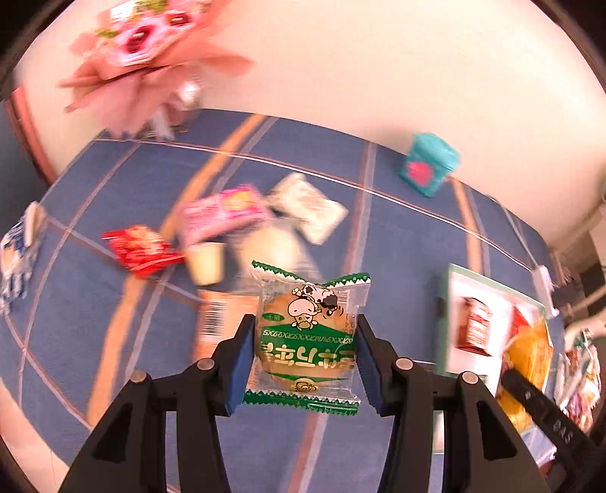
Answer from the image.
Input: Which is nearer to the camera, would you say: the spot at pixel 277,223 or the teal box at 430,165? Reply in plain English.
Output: Of the spot at pixel 277,223 and the teal box at 430,165, the shallower in depth is the spot at pixel 277,223.
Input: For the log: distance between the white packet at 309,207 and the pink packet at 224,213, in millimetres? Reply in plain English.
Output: The Euclidean distance from the white packet at 309,207 to the pink packet at 224,213 measures 103 millimeters.
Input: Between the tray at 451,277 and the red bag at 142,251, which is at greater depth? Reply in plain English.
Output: Comparing the red bag at 142,251 and the tray at 451,277, the more distant object is the tray.
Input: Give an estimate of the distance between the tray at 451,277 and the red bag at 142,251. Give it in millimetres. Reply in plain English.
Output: Between the tray at 451,277 and the red bag at 142,251, the distance is 355 millimeters.
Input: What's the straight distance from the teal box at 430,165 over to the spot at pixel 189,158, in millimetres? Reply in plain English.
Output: Taking depth into account, the teal box at 430,165 and the spot at pixel 189,158 are 387 millimeters apart.
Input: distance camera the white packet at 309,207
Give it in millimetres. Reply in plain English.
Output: From where the picture was taken, the white packet at 309,207 is about 279 millimeters away.
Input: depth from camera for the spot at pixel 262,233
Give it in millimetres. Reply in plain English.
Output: The spot at pixel 262,233 sits 227 millimeters from the camera.
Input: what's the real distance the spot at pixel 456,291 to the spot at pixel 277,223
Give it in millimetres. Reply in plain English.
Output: A string stretched from the spot at pixel 456,291 to the spot at pixel 277,223 would measure 256 millimeters.
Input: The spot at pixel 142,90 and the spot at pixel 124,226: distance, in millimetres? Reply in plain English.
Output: The distance of the spot at pixel 142,90 from the spot at pixel 124,226 is about 209 millimeters.
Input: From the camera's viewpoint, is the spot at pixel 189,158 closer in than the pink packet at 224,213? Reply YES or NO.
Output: NO
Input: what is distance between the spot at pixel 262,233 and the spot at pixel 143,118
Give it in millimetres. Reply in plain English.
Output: A straight line from the spot at pixel 262,233 to the spot at pixel 143,118 would be 259 millimeters long.
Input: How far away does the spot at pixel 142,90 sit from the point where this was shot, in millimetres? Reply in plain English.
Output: The range from the camera to the spot at pixel 142,90 is 213 millimeters.
